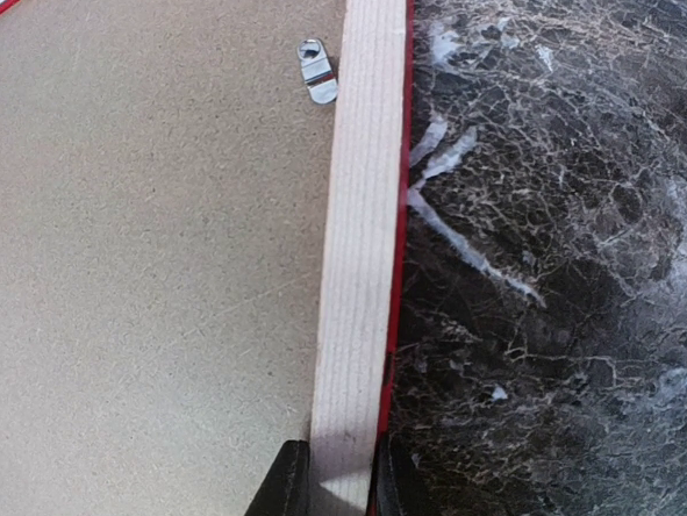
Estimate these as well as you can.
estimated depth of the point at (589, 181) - 9.2 centimetres
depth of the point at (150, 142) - 11.5 centimetres
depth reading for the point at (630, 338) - 8.7 centimetres
